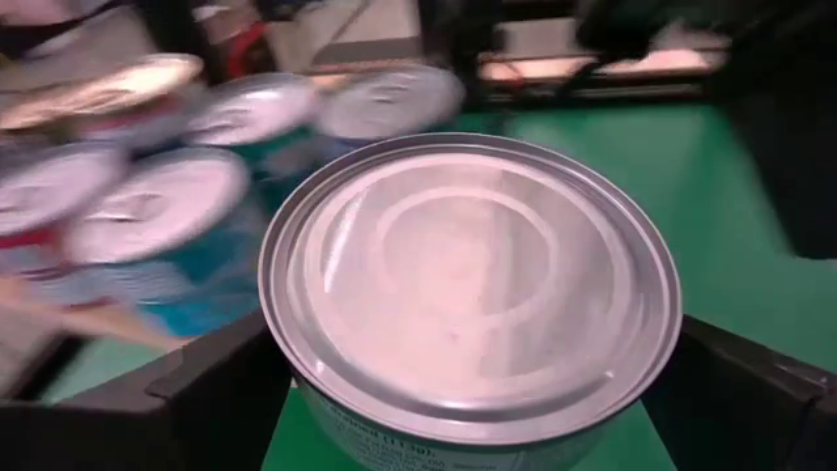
Along where the gripper points, the separation between its tips and the tin near (50, 189) is 13.5 cm.
Aiming the end effector at the can near (468, 287) requires, in the camera image, a move up.
In the plane normal to the approach direction, the tool must move to align with the tin near (50, 189) by 22.1 cm to the left and 0.2 cm up.
